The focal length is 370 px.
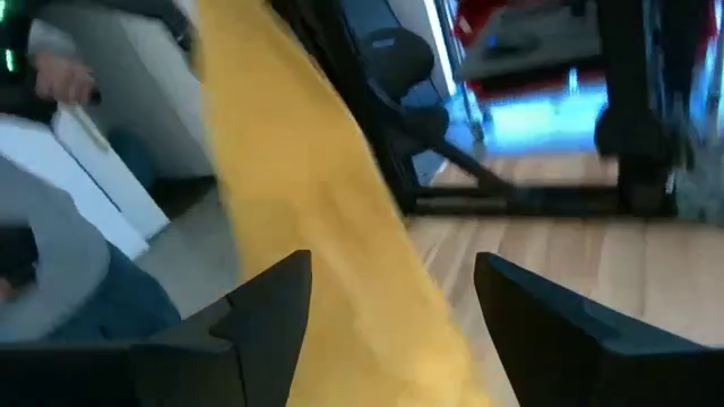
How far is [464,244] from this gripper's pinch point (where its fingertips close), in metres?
0.490

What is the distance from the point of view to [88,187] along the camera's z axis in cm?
270.9

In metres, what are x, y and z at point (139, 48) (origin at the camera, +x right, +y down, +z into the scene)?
(-1.683, -1.192, 2.759)

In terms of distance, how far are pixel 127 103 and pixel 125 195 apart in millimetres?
777

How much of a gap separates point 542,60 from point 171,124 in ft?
10.333

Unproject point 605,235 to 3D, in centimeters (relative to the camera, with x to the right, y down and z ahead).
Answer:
(32.2, 4.1, 47.9)

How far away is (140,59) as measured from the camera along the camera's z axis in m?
2.812

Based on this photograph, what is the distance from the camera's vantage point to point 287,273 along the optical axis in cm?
8.6

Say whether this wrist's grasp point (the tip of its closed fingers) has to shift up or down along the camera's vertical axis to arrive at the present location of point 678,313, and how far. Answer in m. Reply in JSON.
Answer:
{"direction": "down", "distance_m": 0.091}

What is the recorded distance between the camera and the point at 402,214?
688 mm

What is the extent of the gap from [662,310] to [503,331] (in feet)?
1.333

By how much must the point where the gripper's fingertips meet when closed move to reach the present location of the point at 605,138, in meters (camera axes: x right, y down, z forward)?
(0.274, -0.096, 0.313)

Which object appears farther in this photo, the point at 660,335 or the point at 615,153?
the point at 615,153

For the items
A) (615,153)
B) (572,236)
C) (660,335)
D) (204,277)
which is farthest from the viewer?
(204,277)

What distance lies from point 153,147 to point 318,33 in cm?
331.9

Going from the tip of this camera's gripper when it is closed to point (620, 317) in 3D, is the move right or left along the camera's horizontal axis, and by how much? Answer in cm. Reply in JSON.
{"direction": "right", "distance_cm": 3.7}

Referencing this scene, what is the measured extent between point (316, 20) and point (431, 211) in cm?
36.5

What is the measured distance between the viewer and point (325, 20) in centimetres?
52.1

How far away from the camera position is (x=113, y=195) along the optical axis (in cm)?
292.2

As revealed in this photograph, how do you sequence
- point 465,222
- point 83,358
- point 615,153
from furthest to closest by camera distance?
point 465,222, point 615,153, point 83,358

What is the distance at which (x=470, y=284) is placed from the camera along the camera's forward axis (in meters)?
0.503

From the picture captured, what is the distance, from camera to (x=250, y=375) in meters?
0.061

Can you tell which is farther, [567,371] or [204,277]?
[204,277]

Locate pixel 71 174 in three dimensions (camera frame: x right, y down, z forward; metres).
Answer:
(-2.079, -0.217, 2.607)

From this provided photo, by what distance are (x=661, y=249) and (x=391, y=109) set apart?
1.277ft

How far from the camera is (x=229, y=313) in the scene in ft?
0.216

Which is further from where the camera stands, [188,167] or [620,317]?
[188,167]
